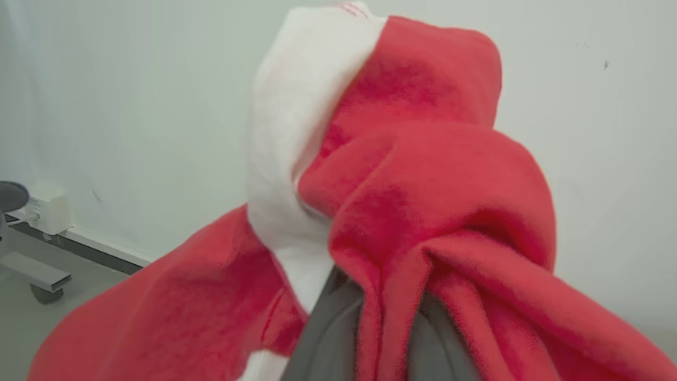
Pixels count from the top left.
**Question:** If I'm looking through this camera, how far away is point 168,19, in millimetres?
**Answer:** 657 mm.

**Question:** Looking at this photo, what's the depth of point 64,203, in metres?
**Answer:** Somewhere near 0.931 m.

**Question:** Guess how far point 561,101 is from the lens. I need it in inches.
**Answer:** Approximately 18.0 in.

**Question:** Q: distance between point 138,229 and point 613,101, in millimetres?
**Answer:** They're about 917 mm apart.

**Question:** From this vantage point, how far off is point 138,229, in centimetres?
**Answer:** It's about 87.7 cm away.

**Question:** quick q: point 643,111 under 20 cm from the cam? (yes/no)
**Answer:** No.

